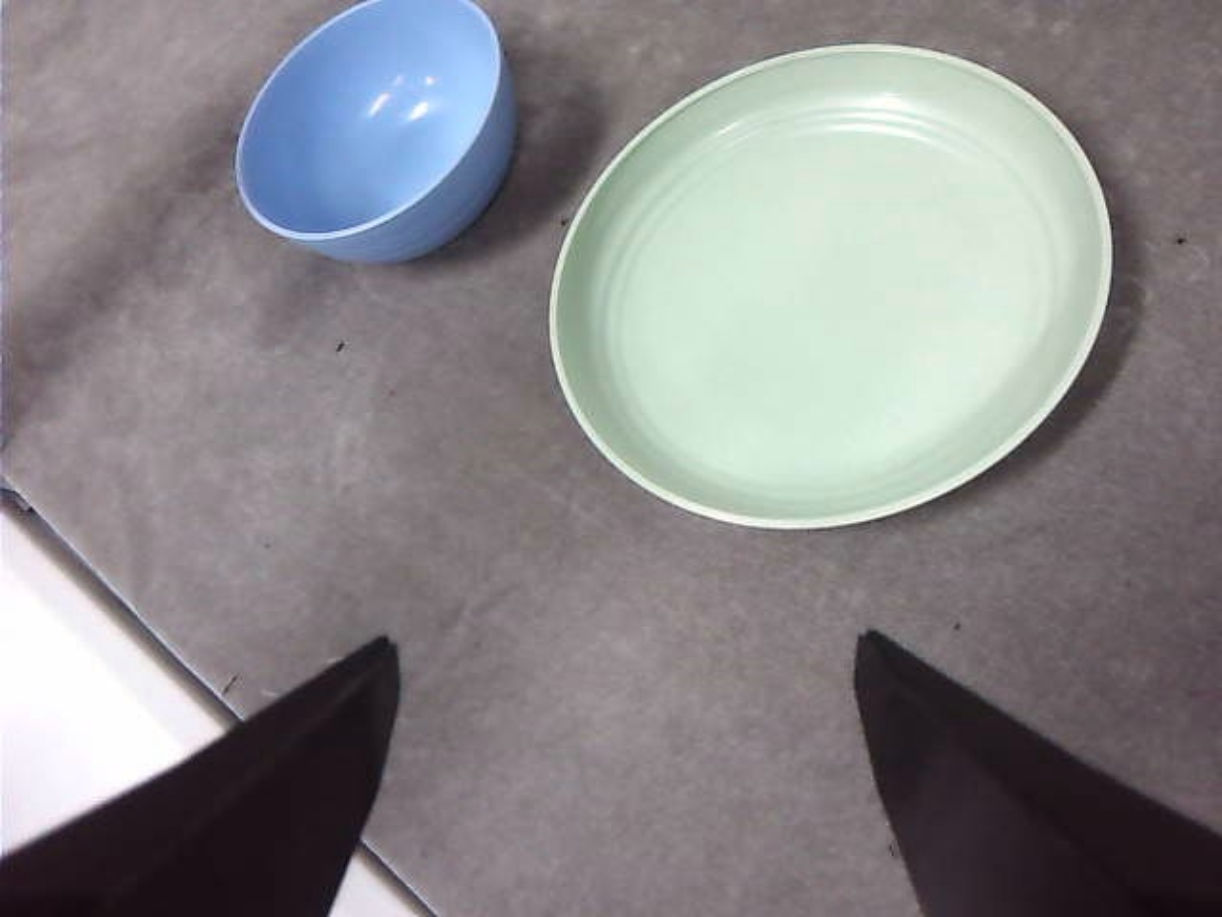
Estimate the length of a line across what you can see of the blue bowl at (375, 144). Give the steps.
True span ~ 13.1 cm
Edge pixels: (241, 130), (514, 130)
Apparent span = 514 - 241 = 273 px
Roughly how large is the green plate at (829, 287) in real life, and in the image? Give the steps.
True span ~ 19.7 cm
Edge pixels: (575, 414), (1085, 158)
Apparent span = sqrt((1085 - 575)**2 + (414 - 158)**2) = 571 px
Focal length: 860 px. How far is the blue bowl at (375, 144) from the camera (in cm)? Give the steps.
Distance = focal length * true span / apparent span = 860 * 13.1 / 273 = 41.3 cm
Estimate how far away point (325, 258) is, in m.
0.43
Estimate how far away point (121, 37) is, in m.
0.57
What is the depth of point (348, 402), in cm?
39.4
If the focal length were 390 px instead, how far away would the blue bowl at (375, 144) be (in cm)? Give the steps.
Distance = focal length * true span / apparent span = 390 * 13.1 / 273 = 18.7 cm
